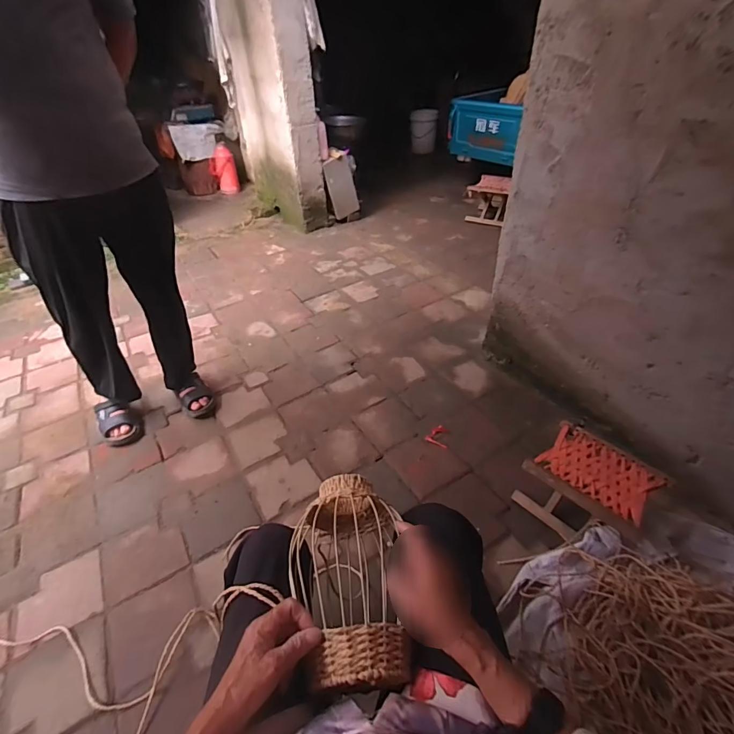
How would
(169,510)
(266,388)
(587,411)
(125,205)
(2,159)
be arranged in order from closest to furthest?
1. (2,159)
2. (125,205)
3. (169,510)
4. (587,411)
5. (266,388)

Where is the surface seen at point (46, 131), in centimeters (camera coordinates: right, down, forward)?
(-70.9, -52.2, 87.9)

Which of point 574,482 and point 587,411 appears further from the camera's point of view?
point 587,411

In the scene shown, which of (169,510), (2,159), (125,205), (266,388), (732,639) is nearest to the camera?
(732,639)

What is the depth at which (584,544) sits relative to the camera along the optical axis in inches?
39.23

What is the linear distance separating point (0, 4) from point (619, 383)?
5.693 ft

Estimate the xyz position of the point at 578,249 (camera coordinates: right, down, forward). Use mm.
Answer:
(611, -341, 1150)

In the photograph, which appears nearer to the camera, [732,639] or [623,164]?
[732,639]

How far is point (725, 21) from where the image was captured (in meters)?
0.71

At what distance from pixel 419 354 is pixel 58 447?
4.640ft

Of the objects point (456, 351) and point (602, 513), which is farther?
point (456, 351)

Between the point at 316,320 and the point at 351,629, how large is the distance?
5.400 feet

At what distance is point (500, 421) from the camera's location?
4.641ft

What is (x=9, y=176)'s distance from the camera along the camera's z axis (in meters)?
0.89

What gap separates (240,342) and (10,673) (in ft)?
4.19

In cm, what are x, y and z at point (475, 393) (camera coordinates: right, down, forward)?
(40.5, 9.9, 148.6)

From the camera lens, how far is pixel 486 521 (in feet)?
3.83

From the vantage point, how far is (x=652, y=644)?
78.2 cm

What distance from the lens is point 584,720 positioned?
2.487 feet

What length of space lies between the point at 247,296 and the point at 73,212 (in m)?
1.22

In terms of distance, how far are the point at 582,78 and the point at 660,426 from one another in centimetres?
96.7

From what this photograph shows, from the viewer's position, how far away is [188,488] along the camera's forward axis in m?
1.26

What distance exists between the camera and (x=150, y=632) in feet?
3.07
